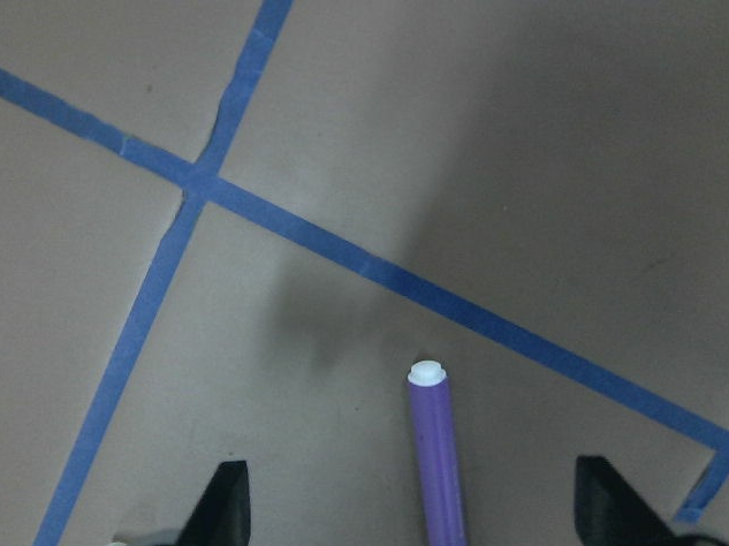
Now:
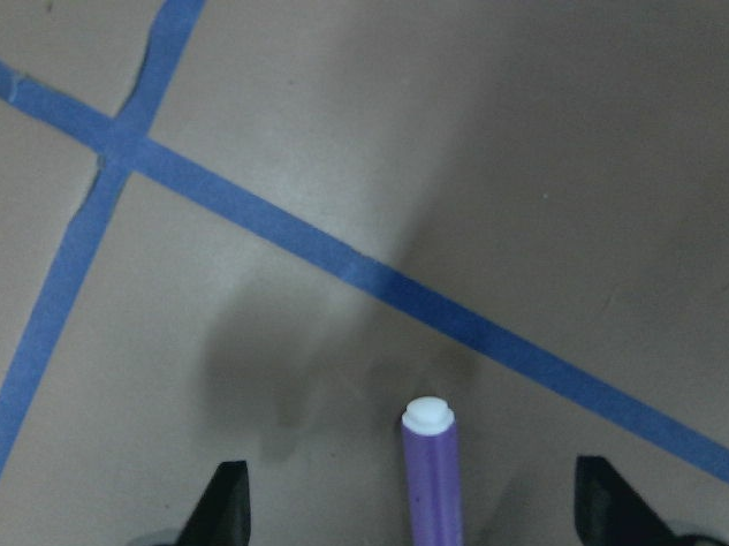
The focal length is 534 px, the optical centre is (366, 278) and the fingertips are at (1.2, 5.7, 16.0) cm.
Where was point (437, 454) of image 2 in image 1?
[435, 404]
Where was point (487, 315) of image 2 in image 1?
[469, 298]
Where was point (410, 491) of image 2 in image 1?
[416, 431]
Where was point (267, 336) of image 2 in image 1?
[304, 319]
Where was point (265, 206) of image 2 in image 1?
[302, 223]
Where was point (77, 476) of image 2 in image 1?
[163, 431]
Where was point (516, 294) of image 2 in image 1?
[492, 279]
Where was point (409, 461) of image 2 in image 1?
[414, 409]
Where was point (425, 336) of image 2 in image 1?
[423, 315]
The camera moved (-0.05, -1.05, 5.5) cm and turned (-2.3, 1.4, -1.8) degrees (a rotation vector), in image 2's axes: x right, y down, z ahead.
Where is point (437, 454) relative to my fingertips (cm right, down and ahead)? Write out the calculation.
In image 1: (435, 404)
Lens distortion: small
Corrected for the turn = (435, 404) rotated by (2.3, -1.4, 1.8) degrees = (418, 383)
Shift in y = 383 - 454 = -71 px
Pixels from centre = 383 - 278 = 105 px
Depth = (focal length * move down - pixels from centre * move ahead) / shift = (534 * (-1.05) - 105 * 5.5) / (-71) = (-560.7 - 577.5) / (-71) = -1138.2 / (-71) = 16.0 cm
Right of the camera = (x - centre x) * depth / focal length = (437 - 366) * 16.0 / 534 = 2.1 cm
Down from the camera = (y - centre y) * depth / focal length = (454 - 278) * 16.0 / 534 = 5.3 cm
Offset = (right, down, depth) - fingertips = (2.1, 5.3, 16.0) - (1.2, 5.7, 16.0) = (0.9, -0.4, 0.0) cm
If I closed now, would that point be between the fingertips? yes
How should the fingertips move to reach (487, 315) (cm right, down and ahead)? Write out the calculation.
In image 1: (469, 298)
Lens distortion: small
Corrected for the turn = (469, 298) rotated by (2.3, -1.4, 1.8) degrees = (455, 280)
Shift in y = 280 - 315 = -35 px
Pixels from centre = 280 - 278 = 2 px
Depth = (focal length * move down - pixels from centre * move ahead) / shift = (534 * (-1.05) - 2 * 5.5) / (-35) = (-560.7 - 11) / (-35) = -571.7 / (-35) = 16.3 cm
Right of the camera = (x - centre x) * depth / focal length = (487 - 366) * 16.3 / 534 = 3.7 cm
Down from the camera = (y - centre y) * depth / focal length = (315 - 278) * 16.3 / 534 = 1.1 cm
Offset = (right, down, depth) - fingertips = (3.7, 1.1, 16.3) - (1.2, 5.7, 16.0) = (2.5, -4.6, 0.3) cm
If I closed now, would that point be between the fingertips? no
